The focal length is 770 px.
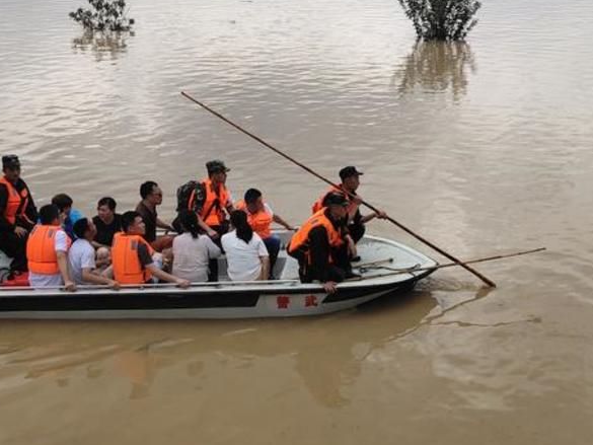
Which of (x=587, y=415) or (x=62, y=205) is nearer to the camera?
(x=587, y=415)

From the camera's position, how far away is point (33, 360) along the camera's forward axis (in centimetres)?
737

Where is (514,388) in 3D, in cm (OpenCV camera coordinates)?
(190, 145, 675)

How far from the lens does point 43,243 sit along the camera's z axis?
24.5ft

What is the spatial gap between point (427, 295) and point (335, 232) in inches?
59.8

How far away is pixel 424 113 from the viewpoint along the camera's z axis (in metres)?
14.5

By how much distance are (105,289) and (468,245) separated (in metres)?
4.33

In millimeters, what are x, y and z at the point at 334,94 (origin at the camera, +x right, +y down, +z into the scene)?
(758, -2576, 15496)

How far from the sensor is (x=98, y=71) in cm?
1748

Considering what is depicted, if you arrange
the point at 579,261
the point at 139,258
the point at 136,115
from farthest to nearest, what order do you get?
the point at 136,115 → the point at 579,261 → the point at 139,258

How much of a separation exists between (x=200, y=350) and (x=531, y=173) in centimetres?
629

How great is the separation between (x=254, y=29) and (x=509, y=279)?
15217mm

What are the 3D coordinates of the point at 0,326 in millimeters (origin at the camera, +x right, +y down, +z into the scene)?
(-2875, 1009, 7818)

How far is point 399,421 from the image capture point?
6.44 metres

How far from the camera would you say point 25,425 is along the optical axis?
21.4 feet

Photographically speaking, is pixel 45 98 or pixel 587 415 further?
pixel 45 98

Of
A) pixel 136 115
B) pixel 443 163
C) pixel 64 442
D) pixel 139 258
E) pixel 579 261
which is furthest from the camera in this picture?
pixel 136 115

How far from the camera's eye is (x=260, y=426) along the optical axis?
21.1 ft

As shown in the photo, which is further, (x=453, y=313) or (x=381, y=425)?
(x=453, y=313)

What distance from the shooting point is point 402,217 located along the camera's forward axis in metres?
10.1

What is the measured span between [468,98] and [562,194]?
5.15 meters

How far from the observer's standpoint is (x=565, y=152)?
1222cm

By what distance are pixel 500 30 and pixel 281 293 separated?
16.5 metres
